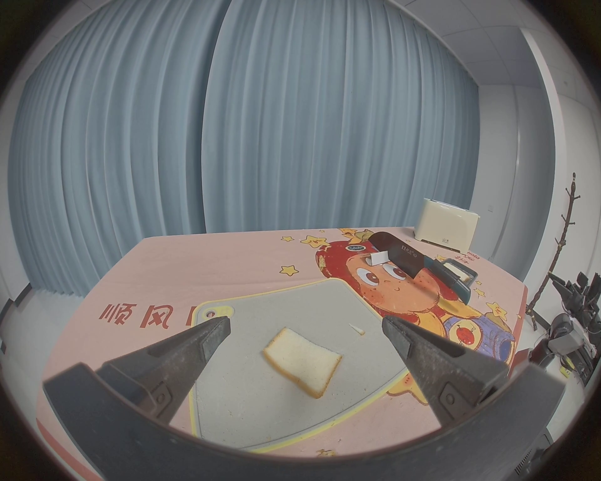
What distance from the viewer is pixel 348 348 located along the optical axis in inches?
6.72

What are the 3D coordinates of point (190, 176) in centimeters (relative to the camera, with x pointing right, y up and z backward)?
(-59.7, 35.1, -75.1)

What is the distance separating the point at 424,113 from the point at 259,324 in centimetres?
183.3

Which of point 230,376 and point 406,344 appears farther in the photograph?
point 230,376

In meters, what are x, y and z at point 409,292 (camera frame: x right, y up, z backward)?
(0.212, -0.100, -0.273)

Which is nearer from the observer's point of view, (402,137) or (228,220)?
(228,220)

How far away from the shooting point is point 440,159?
1.199m

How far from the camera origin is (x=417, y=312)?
0.737 ft

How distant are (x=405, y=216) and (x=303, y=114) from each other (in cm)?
120.5

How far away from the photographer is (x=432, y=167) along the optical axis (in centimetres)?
120.8

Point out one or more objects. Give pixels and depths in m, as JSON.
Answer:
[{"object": "bread", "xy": [303, 361], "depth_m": 0.144}]

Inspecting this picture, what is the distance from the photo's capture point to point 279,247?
41.4cm

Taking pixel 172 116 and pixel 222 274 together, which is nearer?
pixel 222 274

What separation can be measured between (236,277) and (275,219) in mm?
748

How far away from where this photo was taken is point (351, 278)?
0.311 m

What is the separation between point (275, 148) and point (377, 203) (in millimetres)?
851

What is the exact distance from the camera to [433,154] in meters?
1.155

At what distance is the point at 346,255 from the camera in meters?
0.401
